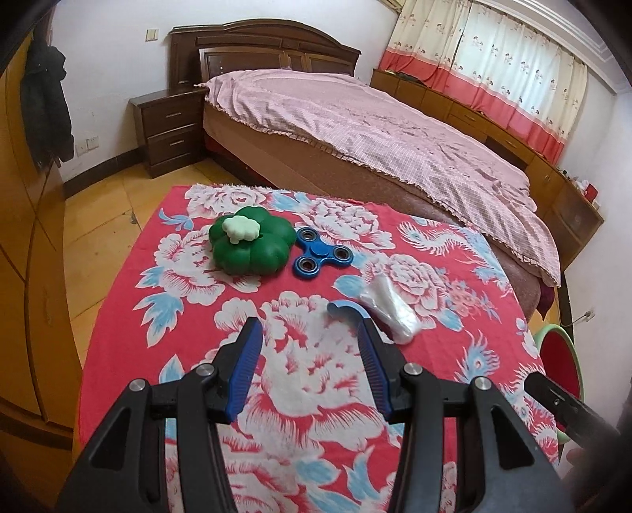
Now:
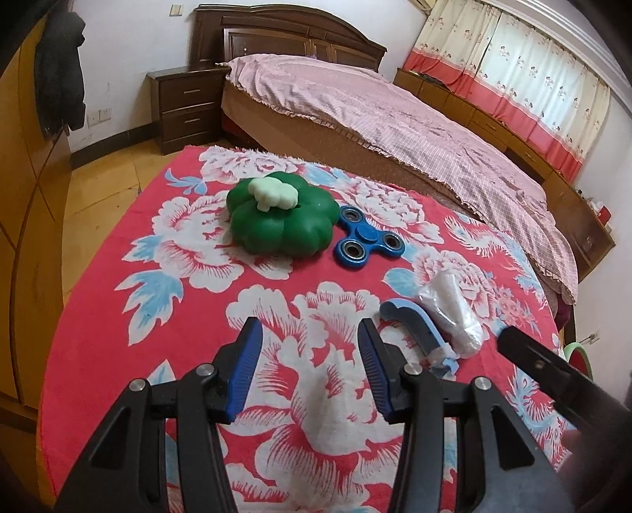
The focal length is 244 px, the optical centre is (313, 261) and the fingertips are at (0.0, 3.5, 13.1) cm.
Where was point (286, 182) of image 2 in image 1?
[251, 218]
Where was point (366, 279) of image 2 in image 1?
[318, 286]
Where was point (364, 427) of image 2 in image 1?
[316, 396]
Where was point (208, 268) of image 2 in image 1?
[200, 288]
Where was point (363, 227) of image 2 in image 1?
[316, 245]
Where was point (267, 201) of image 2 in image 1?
[236, 236]
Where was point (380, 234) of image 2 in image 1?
[331, 249]
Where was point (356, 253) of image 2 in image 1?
[309, 266]
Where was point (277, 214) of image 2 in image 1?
[245, 244]
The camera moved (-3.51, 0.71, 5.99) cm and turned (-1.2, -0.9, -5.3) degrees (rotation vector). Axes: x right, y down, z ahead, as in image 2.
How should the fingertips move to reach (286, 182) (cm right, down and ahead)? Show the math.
Same point in image 1: (251, 218)
Lens distortion: small
Without the rotation = (251, 218) rotated by (1.2, 0.9, 5.3) degrees = (259, 208)
Shift in x = 259 - 286 = -27 px
Pixels from centre = 259 - 313 = -54 px
Depth = (focal length * move right - pixels from centre * move ahead) / shift = (244 * (-3.51) - (-54) * 5.99) / (-27) = (-856.44 - (-323.46)) / (-27) = -532.98 / (-27) = 19.7 cm
Right of the camera ≈ -2.3 cm
Down from the camera ≈ -6.6 cm
From the fingertips = (right, down, depth) - fingertips = (-2.3, -6.6, 19.7) - (0.0, 3.5, 13.1) = (-2.3, -10.1, 6.6) cm
If I closed now, would that point be between the fingertips? no
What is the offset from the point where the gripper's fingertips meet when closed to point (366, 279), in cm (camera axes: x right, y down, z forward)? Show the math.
Same point in image 1: (318, 286)
Lens distortion: small
Without the rotation = (318, 286) rotated by (1.2, 0.9, 5.3) degrees = (320, 281)
Shift in x = 320 - 366 = -46 px
Pixels from centre = 320 - 313 = 7 px
Depth = (focal length * move right - pixels from centre * move ahead) / shift = (244 * (-3.51) - 7 * 5.99) / (-46) = (-856.44 - 41.93) / (-46) = -898.37 / (-46) = 19.5 cm
Right of the camera ≈ 4.4 cm
Down from the camera ≈ 1.5 cm
From the fingertips = (right, down, depth) - fingertips = (4.4, 1.5, 19.5) - (0.0, 3.5, 13.1) = (4.4, -2.0, 6.4) cm
If I closed now, would that point be between the fingertips? no
